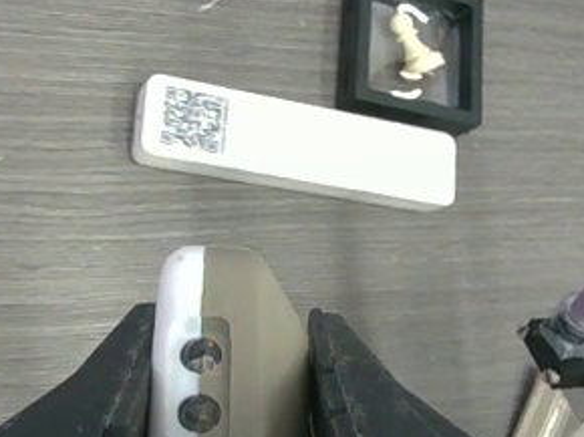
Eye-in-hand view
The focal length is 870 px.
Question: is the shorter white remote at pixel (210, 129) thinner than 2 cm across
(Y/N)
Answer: N

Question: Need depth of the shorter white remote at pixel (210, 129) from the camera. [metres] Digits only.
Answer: 0.366

